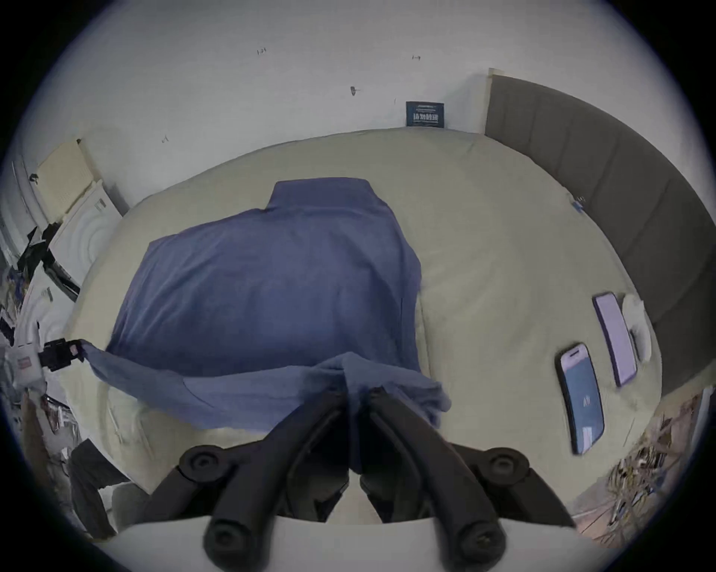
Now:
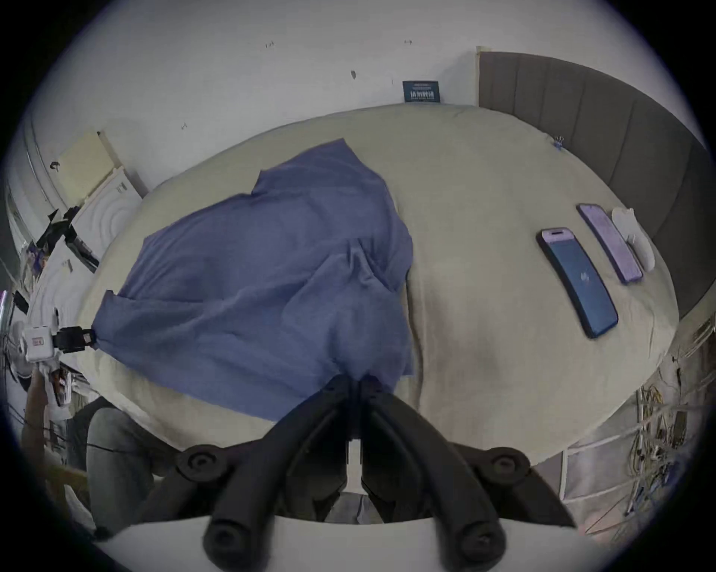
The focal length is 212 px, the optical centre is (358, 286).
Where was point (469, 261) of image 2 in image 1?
[494, 408]
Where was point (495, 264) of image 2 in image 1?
[516, 406]
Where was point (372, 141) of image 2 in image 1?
[385, 198]
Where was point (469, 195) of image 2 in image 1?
[501, 310]
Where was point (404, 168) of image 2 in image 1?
[431, 260]
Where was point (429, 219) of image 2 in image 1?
[461, 354]
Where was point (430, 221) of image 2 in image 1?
[462, 357]
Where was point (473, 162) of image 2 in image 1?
[503, 248]
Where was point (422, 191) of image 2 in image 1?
[454, 306]
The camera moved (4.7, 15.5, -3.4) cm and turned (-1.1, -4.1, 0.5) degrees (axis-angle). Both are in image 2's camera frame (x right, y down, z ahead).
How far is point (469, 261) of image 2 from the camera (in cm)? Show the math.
Match in image 1: (494, 408)
Lens distortion: too large to triangulate
Estimated depth ≈ 20.2 cm
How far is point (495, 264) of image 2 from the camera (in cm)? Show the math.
Match in image 1: (516, 406)
Lens distortion: too large to triangulate
Estimated depth ≈ 19.4 cm
